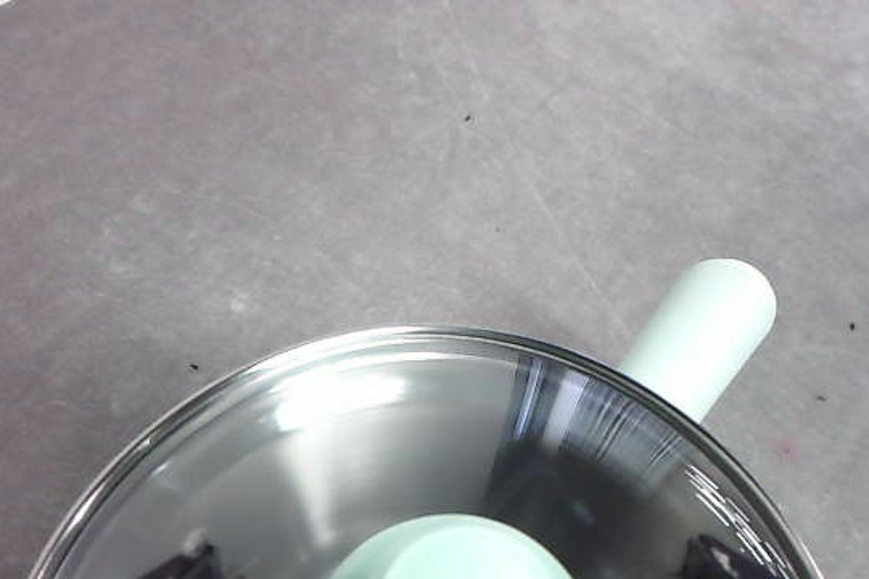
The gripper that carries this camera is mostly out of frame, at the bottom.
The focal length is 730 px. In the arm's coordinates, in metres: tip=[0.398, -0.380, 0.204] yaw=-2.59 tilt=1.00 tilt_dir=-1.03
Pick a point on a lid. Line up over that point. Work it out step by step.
Lid: pixel (343, 438)
Going straight down, the gripper lands at: (460, 562)
Error right in the picture ≈ -0.026 m
Error up in the picture ≈ 0.042 m
Picture right, in the arm's axes = (cos(yaw), sin(yaw)) = (cos(-2.59), sin(-2.59)) = (-0.852, -0.524)
Picture up, in the arm's axes = (-sin(yaw), cos(yaw)) = (0.524, -0.852)
Move = error right × picture right + error up × picture up = -0.026 × (-0.852, -0.524) + 0.042 × (0.524, -0.852) = (0.044, -0.022) m
New position = tip + move = (0.398, -0.380) + (0.044, -0.022) = (0.442, -0.402) m
Distance to move = √(0.044² + (-0.022)²) = 0.049 m
Already lined up (within 0.02 m)? 0.049 ≥ 0.02, so no
